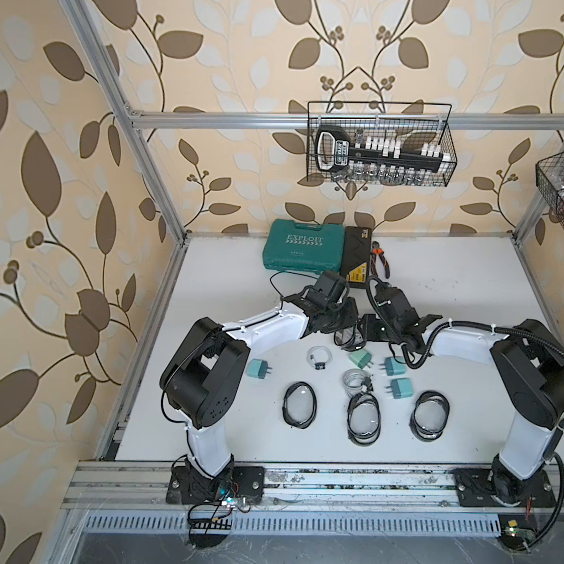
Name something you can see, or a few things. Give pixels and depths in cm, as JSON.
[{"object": "green charger", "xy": [401, 388], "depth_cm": 87.5}, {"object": "black pouch", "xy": [427, 420], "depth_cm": 83.4}, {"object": "aluminium front rail", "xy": [363, 485], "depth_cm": 76.9}, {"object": "black pouch", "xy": [364, 407], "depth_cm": 86.2}, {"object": "orange black pliers", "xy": [376, 251], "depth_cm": 117.3}, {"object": "green plastic tool case", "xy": [289, 244], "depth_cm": 114.2}]
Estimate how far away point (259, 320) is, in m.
0.574
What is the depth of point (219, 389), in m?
0.479
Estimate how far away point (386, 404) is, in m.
0.876
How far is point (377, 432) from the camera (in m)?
0.816
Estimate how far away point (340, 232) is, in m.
1.180
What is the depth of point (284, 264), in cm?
109.8
